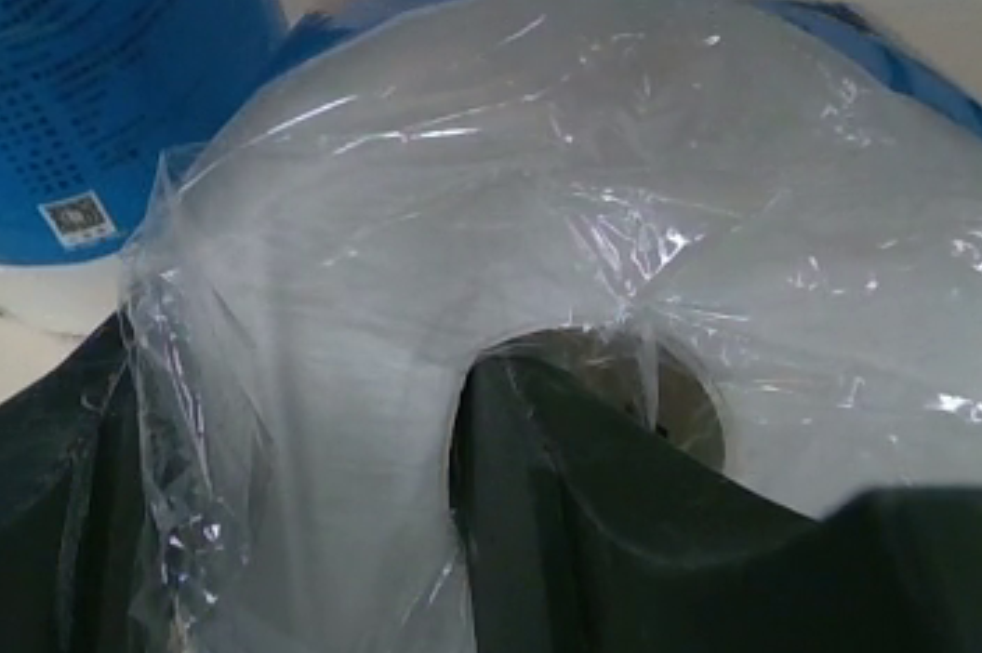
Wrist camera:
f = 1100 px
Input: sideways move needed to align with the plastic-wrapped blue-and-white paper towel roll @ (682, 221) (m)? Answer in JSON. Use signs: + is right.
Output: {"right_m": 0.042}
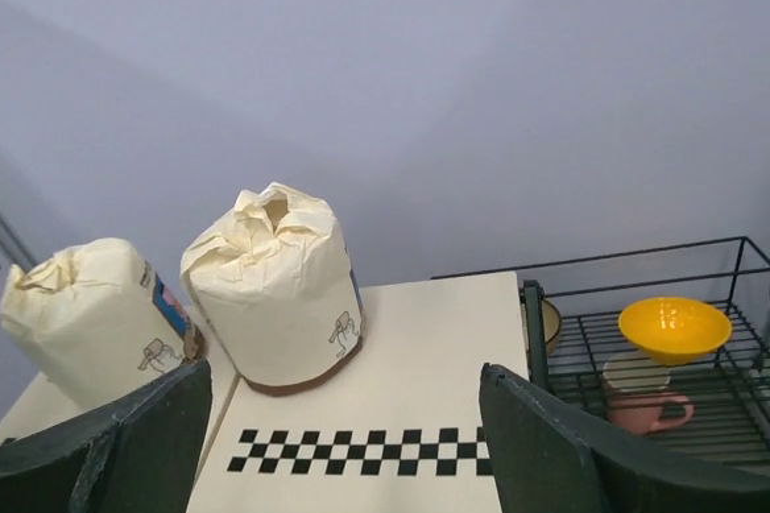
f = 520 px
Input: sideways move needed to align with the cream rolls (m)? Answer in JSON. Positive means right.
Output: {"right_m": -0.179}
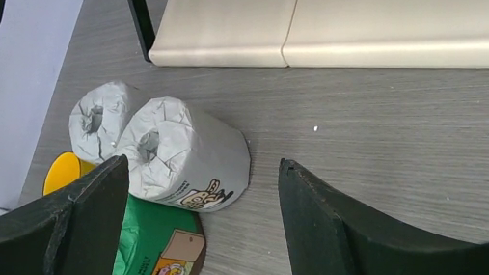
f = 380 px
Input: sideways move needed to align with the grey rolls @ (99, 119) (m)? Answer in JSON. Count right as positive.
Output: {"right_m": -0.125}
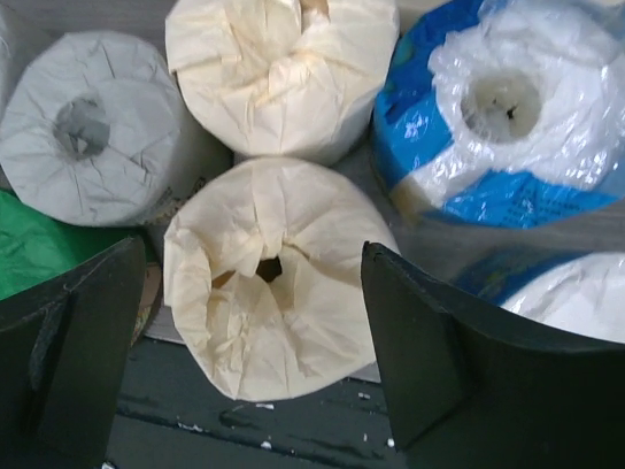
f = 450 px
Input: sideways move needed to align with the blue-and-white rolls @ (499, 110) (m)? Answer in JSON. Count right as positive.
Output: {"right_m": 0.113}
